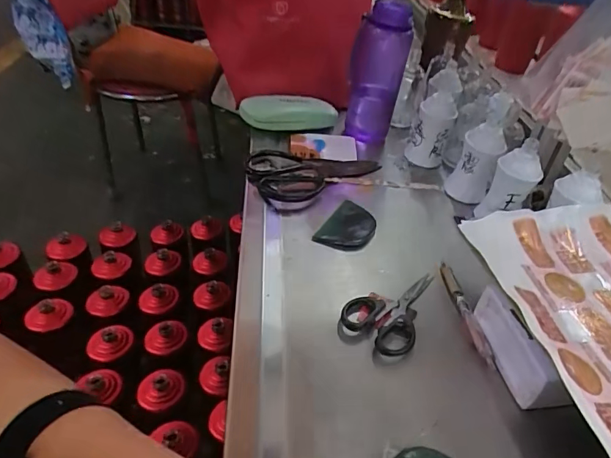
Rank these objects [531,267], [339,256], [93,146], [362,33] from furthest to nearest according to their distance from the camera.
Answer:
[93,146] → [362,33] → [339,256] → [531,267]

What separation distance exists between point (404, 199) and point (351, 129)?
0.183m

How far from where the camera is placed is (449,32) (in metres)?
0.768

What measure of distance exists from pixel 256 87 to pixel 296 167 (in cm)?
23.5

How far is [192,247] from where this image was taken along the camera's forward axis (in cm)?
113.9

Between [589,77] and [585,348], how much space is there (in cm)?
27.2

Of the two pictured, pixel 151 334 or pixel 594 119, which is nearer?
pixel 594 119

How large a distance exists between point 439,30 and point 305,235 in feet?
1.666

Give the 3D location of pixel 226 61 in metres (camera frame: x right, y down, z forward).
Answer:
(-0.132, -0.285, 0.782)

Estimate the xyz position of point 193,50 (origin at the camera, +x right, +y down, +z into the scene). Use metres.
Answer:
(-0.339, -0.549, 1.421)

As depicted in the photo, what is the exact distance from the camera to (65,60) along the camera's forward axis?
3.934 ft

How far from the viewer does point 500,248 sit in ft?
1.481

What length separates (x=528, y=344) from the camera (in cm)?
36.9

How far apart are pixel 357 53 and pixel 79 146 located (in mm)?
1308

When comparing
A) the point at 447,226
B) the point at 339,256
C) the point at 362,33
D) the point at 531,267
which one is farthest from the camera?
the point at 362,33

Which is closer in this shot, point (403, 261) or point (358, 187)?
point (403, 261)

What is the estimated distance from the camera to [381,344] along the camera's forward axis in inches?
15.95

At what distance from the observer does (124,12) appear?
1.481 metres

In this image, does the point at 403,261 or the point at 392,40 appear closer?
the point at 403,261

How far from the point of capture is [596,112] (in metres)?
0.450

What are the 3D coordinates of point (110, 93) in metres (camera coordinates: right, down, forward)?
(-0.532, -0.374, 1.293)

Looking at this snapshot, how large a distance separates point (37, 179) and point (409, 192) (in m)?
1.607

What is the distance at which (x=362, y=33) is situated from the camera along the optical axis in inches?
24.52
